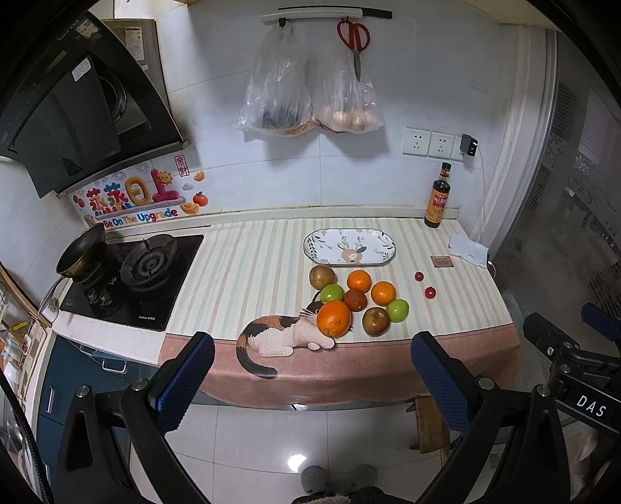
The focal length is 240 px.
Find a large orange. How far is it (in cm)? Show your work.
Position in the image: (333, 318)
Edges: (334, 300), (334, 338)
Apparent size = 338 - 300 = 38 px
True size ≈ 8.2 cm
Depth = focal length * true size / apparent size = 240 * 8.2 / 38 = 51.8 cm
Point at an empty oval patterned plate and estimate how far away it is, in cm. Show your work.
Position in the image: (384, 242)
Edges: (302, 247), (395, 247)
Apparent size = 395 - 302 = 93 px
True size ≈ 27.7 cm
Depth = focal length * true size / apparent size = 240 * 27.7 / 93 = 71.5 cm
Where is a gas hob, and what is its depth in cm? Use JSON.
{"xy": [131, 278], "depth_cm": 62.7}
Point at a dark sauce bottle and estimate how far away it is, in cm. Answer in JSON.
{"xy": [438, 198], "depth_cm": 68.8}
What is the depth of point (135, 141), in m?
0.496
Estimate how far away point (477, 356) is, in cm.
44.4
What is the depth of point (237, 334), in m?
0.536
